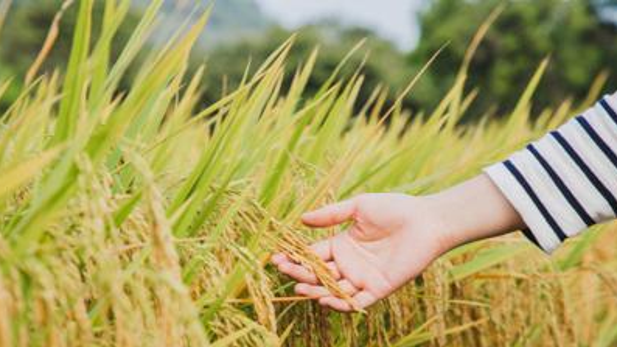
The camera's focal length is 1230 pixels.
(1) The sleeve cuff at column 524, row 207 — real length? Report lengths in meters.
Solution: I'd say 0.10 meters.
